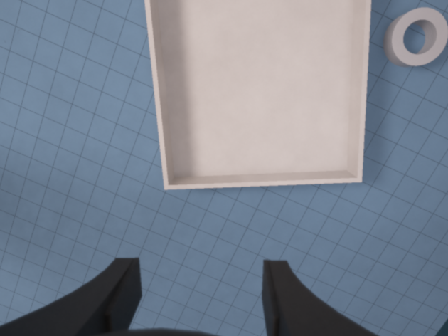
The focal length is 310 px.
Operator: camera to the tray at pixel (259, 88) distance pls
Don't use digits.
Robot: thirty-three centimetres
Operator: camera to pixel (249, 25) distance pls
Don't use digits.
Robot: thirty-two centimetres
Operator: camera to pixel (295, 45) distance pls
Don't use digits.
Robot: thirty-two centimetres
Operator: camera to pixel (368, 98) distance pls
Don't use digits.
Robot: thirty-three centimetres
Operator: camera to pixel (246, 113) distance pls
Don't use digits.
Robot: thirty-four centimetres
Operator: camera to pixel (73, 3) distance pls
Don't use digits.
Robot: thirty-three centimetres
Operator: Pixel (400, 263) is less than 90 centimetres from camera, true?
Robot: yes
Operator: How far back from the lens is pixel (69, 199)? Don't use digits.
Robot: thirty-eight centimetres
